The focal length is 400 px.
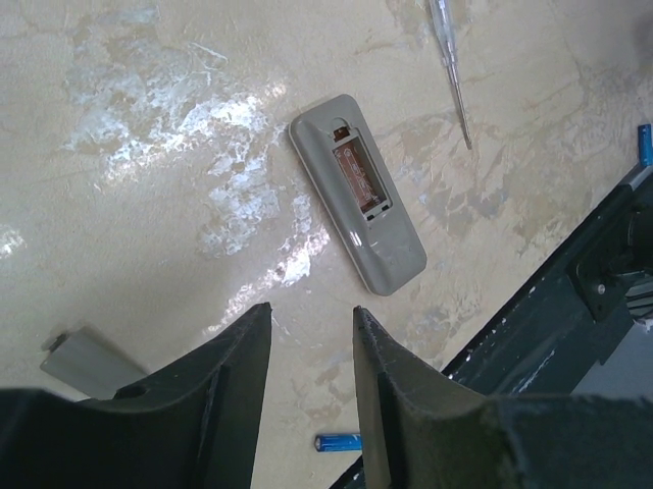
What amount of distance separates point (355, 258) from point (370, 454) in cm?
18.6

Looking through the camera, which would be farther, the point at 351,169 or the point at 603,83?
the point at 603,83

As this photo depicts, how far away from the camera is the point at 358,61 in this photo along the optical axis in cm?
27.3

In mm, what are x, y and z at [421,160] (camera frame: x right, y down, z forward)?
(67, -66, 298)

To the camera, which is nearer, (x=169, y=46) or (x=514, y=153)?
(x=169, y=46)

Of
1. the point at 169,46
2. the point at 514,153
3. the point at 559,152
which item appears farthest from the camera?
the point at 559,152

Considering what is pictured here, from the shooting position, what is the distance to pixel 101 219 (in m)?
0.211

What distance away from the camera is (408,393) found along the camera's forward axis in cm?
7.1

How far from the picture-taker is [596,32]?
381 millimetres

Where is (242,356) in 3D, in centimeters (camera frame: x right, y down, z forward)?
(-2.2, 2.6, 9.5)

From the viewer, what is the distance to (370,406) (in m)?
0.084

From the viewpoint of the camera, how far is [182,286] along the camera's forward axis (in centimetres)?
22.9

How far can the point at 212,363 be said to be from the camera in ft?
0.289

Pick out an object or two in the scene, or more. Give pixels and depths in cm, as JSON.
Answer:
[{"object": "remote control", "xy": [357, 191], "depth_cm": 25.4}]

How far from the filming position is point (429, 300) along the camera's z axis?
1.004 ft

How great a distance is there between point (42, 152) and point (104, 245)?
5.4 centimetres

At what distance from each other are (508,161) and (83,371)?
338 mm

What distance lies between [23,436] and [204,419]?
0.038 metres
